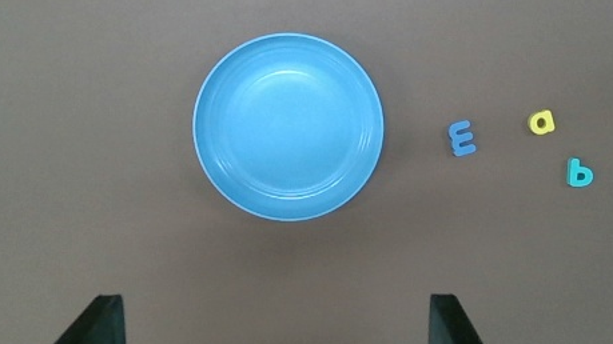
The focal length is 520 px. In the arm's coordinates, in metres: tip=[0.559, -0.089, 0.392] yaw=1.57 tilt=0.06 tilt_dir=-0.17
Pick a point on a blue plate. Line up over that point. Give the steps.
Blue plate: at (287, 108)
Going straight down, the gripper lands at: (305, 115)
Offset right in the picture: about -0.019 m
Offset up in the picture: about 0.007 m
Picture right, in the arm's axes = (cos(yaw), sin(yaw)) = (cos(1.57), sin(1.57)) = (0.001, 1.000)
Picture up, in the arm's axes = (-sin(yaw), cos(yaw)) = (-1.000, 0.001)
Move = offset right * picture right + offset up * picture up = -0.019 * (0.001, 1.000) + 0.007 * (-1.000, 0.001) = (-0.007, -0.019) m
Target = tip + move = (0.559, -0.089) + (-0.007, -0.019) = (0.552, -0.108) m
Length of the move = sqrt((-0.007)^2 + (-0.019)^2) = 0.02025 m
Lined up before the move (within 0.02 m)? 0.02025 >= 0.02, so no
